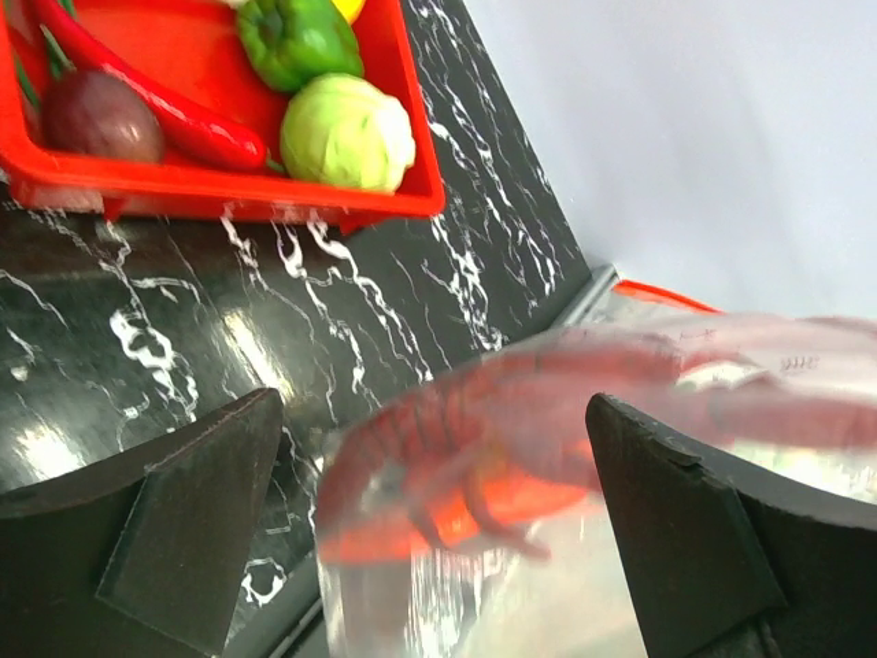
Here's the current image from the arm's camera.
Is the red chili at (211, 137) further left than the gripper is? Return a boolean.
True

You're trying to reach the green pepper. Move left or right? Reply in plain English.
Pretty sure it's left.

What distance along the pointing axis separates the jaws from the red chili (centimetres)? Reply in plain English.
Still 23.9 cm.

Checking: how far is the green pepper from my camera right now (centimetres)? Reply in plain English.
Depth: 37.5 cm.

